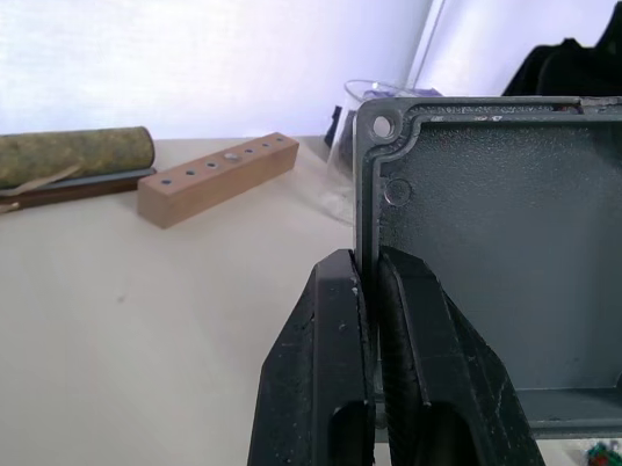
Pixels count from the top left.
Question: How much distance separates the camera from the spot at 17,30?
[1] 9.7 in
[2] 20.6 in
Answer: [2]

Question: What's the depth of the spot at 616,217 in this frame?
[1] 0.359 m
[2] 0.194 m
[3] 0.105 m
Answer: [3]

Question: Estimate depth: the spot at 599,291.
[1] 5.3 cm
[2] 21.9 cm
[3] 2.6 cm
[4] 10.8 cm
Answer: [4]

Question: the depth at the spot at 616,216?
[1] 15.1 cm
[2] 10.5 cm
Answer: [2]

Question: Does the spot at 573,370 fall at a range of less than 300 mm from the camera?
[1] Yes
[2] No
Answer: [1]

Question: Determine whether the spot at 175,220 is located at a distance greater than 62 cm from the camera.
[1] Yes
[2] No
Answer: [2]

